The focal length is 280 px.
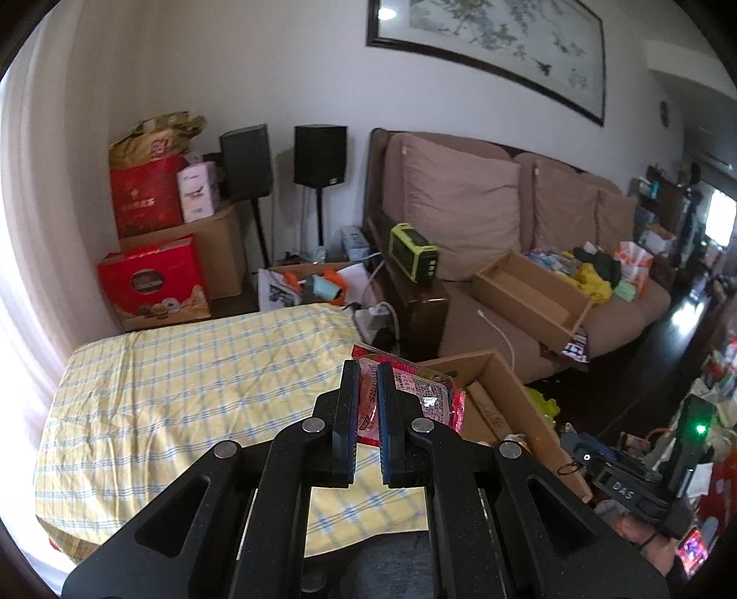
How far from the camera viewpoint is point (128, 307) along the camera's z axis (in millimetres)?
621

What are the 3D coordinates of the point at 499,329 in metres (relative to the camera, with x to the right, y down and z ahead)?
(0.388, 0.096, 0.763)

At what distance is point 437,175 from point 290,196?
59.3cm

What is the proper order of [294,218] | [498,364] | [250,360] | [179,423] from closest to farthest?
[179,423], [250,360], [498,364], [294,218]

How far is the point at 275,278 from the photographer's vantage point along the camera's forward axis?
0.845 meters

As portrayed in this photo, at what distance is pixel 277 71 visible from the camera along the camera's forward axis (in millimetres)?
787

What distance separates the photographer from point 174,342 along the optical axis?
41.5 centimetres

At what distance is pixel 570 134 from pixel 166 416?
2157mm

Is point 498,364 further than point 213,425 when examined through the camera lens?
Yes

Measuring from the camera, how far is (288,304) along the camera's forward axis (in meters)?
0.799

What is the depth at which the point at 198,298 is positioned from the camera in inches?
27.91

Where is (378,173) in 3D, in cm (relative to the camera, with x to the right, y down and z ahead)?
(5.0, -50.0, 107.9)

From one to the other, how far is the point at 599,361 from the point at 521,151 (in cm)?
120.9

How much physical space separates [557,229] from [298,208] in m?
1.196

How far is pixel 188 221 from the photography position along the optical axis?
70.4 cm

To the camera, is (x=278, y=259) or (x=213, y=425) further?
(x=278, y=259)

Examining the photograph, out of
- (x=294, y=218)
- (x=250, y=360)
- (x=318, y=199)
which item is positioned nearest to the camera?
(x=250, y=360)

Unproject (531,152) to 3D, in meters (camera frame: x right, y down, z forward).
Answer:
(0.897, -0.782, 1.204)

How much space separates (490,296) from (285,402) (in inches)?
27.64

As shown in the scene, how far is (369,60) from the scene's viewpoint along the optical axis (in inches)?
33.67

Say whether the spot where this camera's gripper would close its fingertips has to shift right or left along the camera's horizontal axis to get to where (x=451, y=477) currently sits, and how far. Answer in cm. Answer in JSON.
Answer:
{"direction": "right", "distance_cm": 2.0}

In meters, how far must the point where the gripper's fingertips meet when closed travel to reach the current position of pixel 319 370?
0.283

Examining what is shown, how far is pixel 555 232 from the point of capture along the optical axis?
1108mm

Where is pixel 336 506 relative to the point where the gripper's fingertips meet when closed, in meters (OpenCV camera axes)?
(-0.029, 0.178, 0.101)

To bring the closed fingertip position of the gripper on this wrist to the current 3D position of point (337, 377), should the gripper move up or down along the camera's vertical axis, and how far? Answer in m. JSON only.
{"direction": "down", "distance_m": 0.078}

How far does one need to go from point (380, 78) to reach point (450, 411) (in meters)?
1.228
